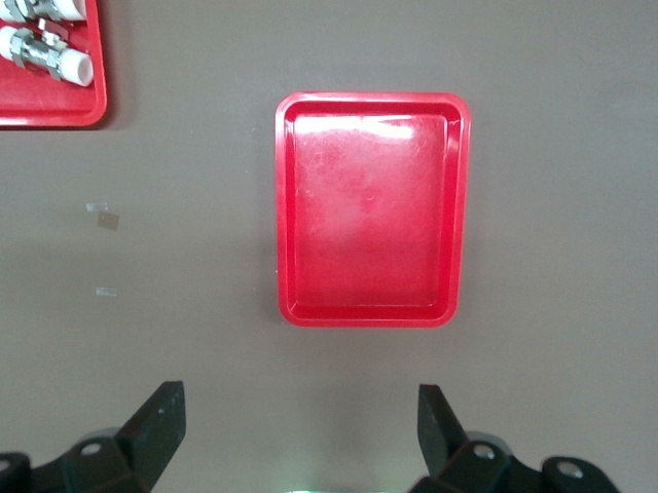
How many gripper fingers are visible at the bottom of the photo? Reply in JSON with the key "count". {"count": 2}
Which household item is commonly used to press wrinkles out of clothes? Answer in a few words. A clothes iron
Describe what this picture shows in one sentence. Seen from above, an empty red tray sits on a grey surface between two black gripper fingers below and a partly visible red tray of metal and white fittings at the upper left.
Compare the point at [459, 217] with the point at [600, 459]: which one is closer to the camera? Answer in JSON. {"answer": "point at [459, 217]"}
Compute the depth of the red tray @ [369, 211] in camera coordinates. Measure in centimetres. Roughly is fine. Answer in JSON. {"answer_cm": 59}
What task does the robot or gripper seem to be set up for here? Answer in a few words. Moving valve fittings between trays
